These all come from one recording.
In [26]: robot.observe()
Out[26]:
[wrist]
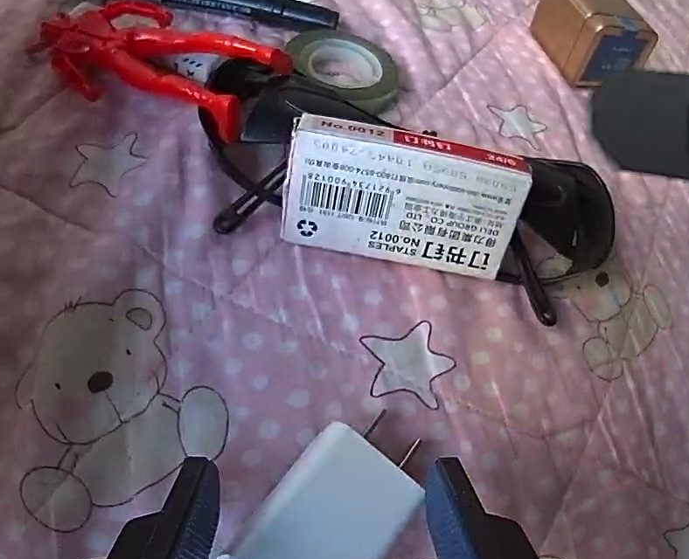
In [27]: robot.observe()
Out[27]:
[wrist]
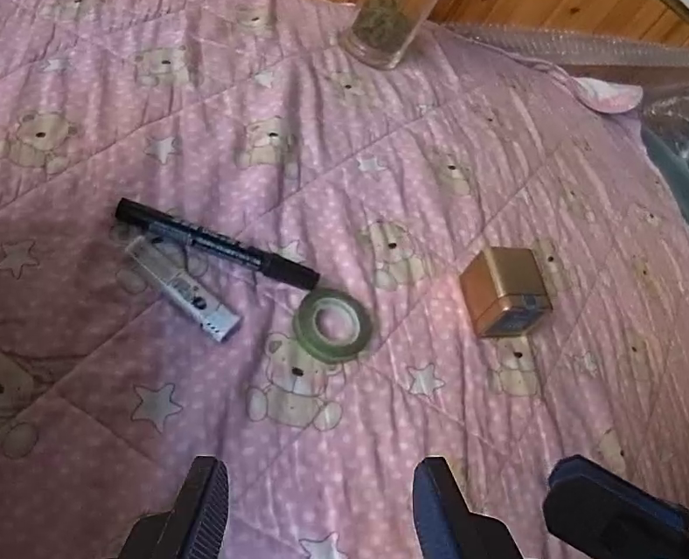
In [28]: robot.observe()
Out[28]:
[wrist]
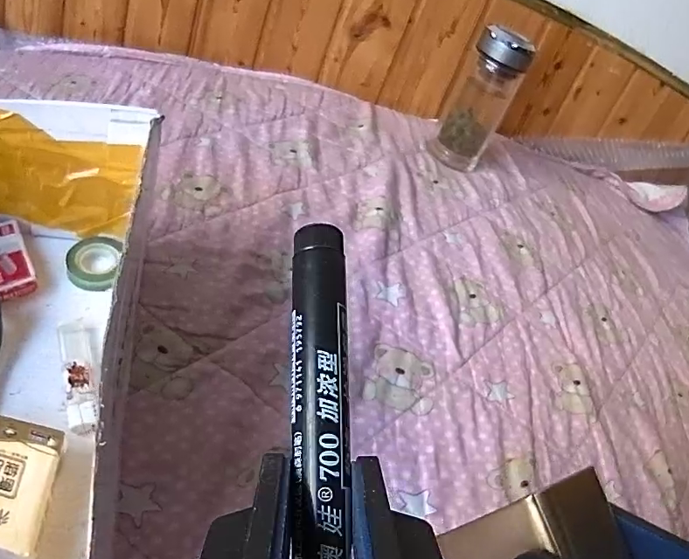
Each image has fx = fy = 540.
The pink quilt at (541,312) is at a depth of 50.9 centimeters.
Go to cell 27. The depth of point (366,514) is 28.1 centimeters.
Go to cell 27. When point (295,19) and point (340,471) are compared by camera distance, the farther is point (295,19).
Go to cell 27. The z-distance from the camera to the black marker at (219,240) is 32.4 centimeters.
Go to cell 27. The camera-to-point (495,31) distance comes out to 67.5 centimeters.
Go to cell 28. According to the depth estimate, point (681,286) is 68.2 centimeters from the camera.
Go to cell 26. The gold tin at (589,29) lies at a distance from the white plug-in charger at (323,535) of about 25.8 centimeters.
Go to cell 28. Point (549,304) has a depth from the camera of 52.1 centimeters.
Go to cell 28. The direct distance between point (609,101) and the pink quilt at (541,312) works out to 47.3 centimeters.
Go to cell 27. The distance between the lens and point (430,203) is 43.8 centimeters.
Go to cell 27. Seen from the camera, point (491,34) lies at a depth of 67.9 centimeters.
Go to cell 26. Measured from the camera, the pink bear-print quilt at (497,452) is 14.9 centimeters away.
